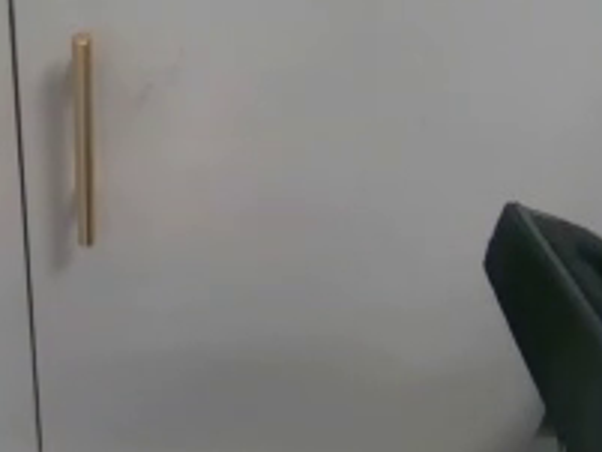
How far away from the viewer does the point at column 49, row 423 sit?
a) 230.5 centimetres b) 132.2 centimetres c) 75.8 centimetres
c) 75.8 centimetres
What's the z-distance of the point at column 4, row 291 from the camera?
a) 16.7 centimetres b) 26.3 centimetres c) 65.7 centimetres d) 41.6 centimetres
c) 65.7 centimetres
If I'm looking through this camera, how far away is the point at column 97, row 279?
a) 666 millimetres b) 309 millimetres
a) 666 millimetres
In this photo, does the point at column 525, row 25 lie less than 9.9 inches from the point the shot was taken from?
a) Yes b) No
b) No
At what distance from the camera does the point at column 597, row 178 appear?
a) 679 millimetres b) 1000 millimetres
a) 679 millimetres
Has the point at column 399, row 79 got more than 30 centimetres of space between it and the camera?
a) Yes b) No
a) Yes
